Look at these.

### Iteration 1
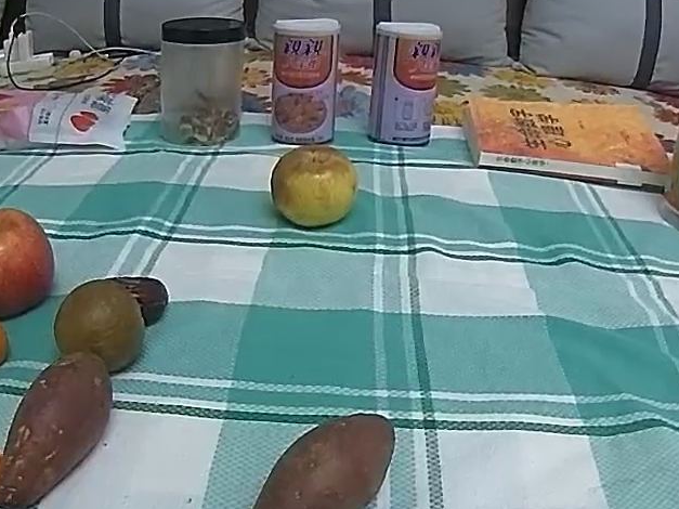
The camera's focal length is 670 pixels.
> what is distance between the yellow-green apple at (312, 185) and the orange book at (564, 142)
12 inches
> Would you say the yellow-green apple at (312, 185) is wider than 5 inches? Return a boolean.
false

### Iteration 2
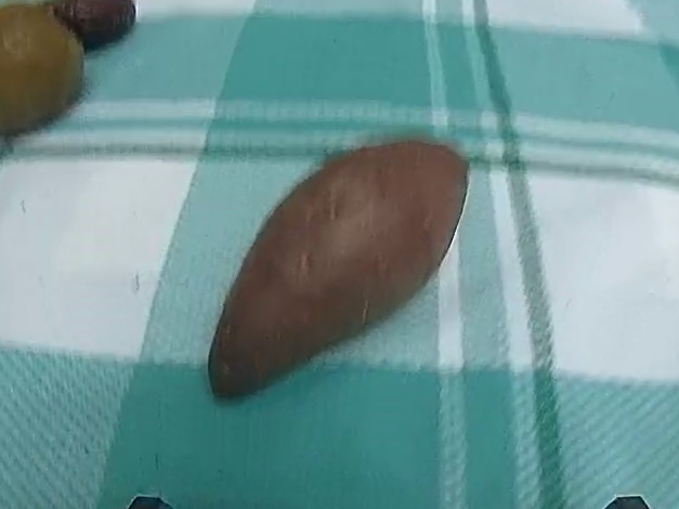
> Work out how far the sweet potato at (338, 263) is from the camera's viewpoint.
6 inches
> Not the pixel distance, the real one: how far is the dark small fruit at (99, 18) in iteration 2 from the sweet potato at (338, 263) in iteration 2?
7 inches
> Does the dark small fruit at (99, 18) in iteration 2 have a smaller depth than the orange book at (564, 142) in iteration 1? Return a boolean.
true
